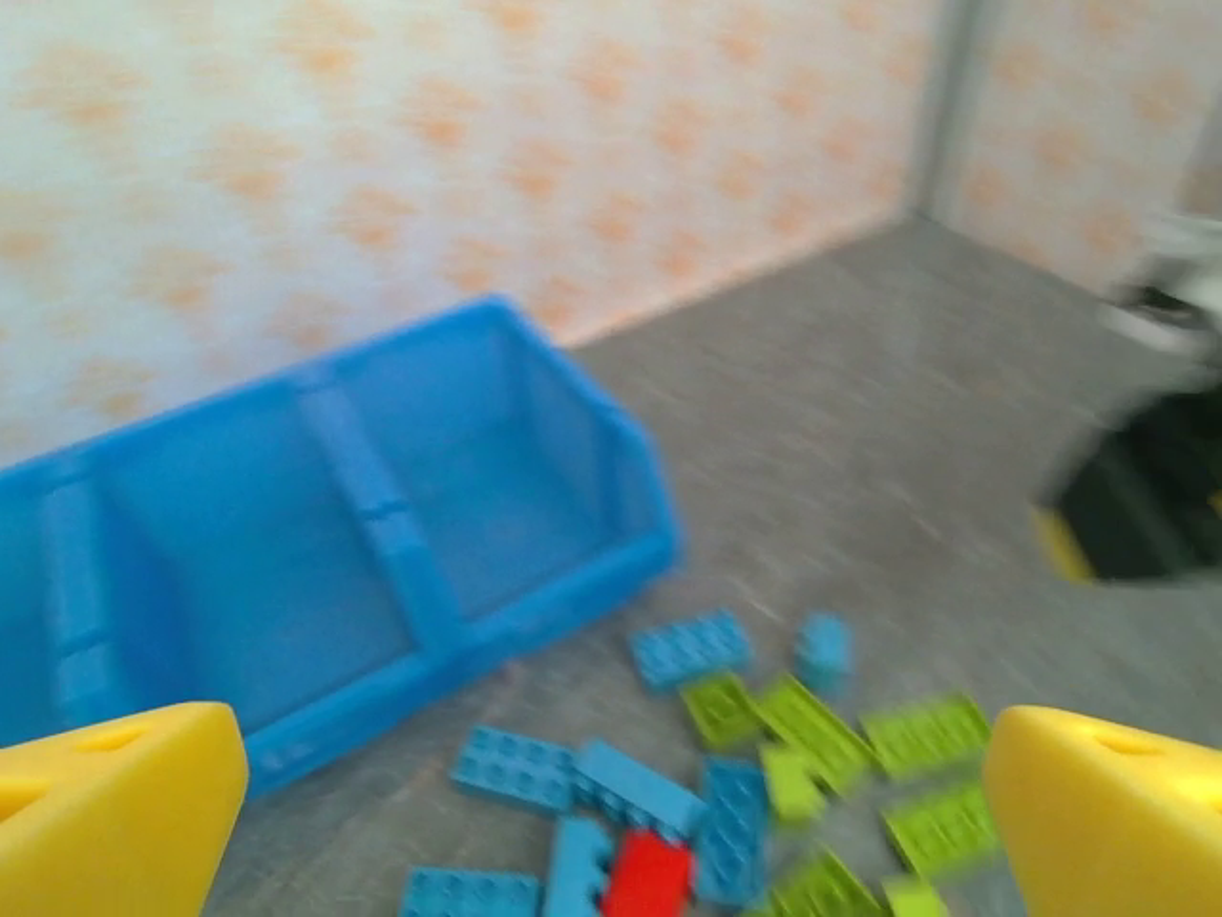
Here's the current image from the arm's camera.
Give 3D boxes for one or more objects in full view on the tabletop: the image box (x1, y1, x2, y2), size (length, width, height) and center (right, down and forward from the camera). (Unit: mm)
- green toy brick: [682, 672, 762, 751]; [36, 34, 23]; [60, 143, 415] mm
- blue toy brick: [796, 613, 853, 699]; [36, 31, 32]; [122, 116, 431] mm
- blue toy brick: [630, 609, 750, 692]; [65, 34, 22]; [47, 116, 445] mm

